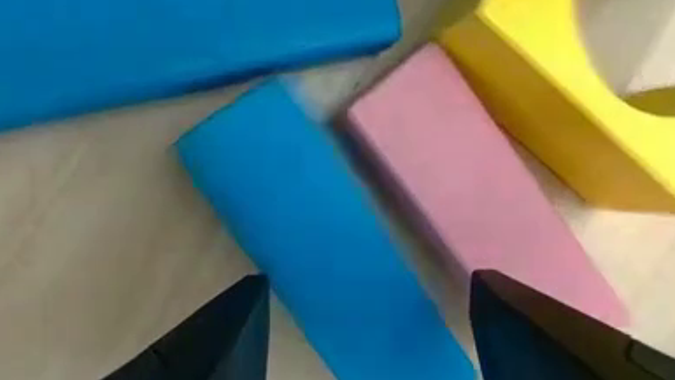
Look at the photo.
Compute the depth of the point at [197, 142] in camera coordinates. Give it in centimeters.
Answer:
About 10.1 cm from the camera.
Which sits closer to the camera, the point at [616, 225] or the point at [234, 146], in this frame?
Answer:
The point at [234, 146] is in front.
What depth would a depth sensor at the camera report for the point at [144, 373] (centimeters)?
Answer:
I'd say 6.6 cm.
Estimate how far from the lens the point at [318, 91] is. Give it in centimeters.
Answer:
Estimated at 11.9 cm.
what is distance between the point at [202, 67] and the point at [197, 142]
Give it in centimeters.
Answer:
My estimate is 1.4 cm.
